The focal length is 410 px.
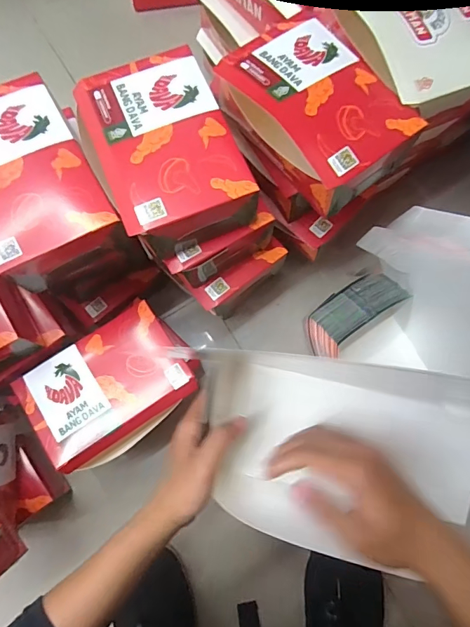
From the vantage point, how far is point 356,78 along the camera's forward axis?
38.4 centimetres

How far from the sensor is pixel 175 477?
351mm

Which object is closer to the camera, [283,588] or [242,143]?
[242,143]

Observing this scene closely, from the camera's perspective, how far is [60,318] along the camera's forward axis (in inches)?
19.56

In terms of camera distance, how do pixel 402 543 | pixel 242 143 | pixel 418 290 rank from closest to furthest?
pixel 402 543 → pixel 242 143 → pixel 418 290

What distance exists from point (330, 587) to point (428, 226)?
0.470m

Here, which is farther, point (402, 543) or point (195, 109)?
point (195, 109)

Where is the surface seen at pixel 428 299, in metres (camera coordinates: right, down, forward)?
(0.240, -0.018, 0.512)

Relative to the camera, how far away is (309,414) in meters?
0.380

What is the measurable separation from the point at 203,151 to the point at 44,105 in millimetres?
157

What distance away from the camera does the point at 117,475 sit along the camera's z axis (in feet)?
1.863

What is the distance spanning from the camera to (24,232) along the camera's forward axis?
352 mm

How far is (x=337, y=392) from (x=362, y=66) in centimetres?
31.0

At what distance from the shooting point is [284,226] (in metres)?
0.492

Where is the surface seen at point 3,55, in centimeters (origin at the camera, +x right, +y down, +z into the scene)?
(-39.2, -43.7, 69.9)

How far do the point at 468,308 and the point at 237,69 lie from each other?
36.0cm

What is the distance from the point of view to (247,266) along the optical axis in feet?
1.597

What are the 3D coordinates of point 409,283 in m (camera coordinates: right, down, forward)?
(0.219, -0.037, 0.518)

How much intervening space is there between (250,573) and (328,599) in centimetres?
10.1

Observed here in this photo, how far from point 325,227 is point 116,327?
0.882ft

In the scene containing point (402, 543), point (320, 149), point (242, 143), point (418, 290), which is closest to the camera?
point (402, 543)

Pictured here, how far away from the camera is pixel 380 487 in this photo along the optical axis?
11.60 inches
